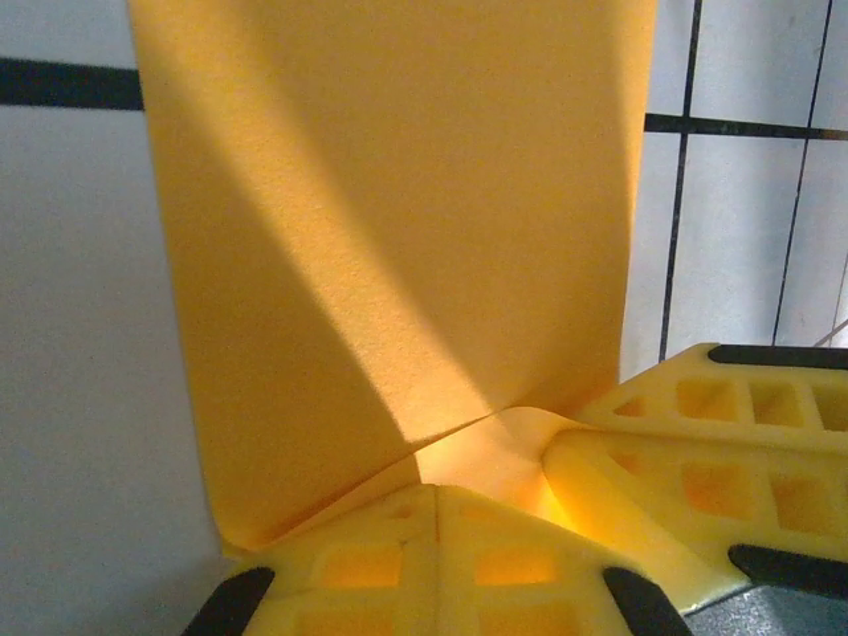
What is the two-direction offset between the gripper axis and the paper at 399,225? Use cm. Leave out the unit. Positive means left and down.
[0.5, -5.0]
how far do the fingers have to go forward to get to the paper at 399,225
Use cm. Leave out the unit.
0.7
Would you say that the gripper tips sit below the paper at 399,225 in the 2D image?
yes
